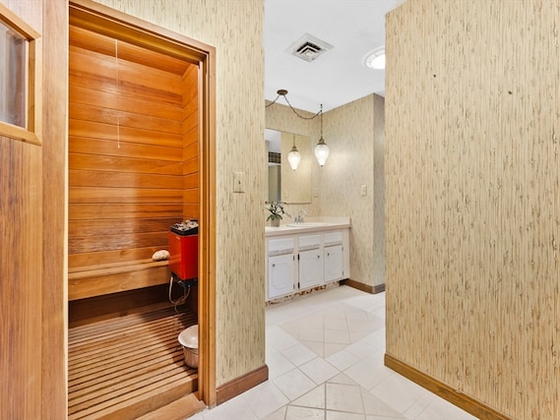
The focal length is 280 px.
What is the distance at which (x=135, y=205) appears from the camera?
2.63 m

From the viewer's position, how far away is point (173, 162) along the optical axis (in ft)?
9.23

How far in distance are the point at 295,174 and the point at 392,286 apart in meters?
2.21

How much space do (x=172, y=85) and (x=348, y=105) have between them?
2.15 m

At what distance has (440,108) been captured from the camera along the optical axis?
162 cm

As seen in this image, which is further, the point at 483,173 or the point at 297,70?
the point at 297,70

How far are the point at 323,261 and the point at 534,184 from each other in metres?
2.35

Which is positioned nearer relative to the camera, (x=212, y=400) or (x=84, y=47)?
(x=212, y=400)

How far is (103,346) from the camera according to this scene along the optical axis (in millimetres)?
2134

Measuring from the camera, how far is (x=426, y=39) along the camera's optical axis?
167cm

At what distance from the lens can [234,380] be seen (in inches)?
65.4

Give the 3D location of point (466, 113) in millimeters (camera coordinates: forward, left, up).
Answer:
(1506, -1042, 539)

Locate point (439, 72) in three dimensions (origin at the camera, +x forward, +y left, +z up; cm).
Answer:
(162, -96, 82)

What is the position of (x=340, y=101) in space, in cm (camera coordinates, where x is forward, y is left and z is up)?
(357, -79, 140)

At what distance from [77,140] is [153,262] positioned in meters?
1.20

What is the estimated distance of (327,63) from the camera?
2.57 meters

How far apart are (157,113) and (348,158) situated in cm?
230

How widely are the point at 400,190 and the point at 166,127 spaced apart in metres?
2.24

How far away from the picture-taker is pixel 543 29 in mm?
1227

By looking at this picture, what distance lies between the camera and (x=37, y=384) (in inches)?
37.7

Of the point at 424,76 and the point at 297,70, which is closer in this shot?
the point at 424,76

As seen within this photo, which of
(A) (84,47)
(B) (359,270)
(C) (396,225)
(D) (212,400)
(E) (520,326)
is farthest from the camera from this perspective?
(B) (359,270)

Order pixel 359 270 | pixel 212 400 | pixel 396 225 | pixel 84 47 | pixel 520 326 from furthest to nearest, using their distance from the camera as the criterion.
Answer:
pixel 359 270
pixel 84 47
pixel 396 225
pixel 212 400
pixel 520 326
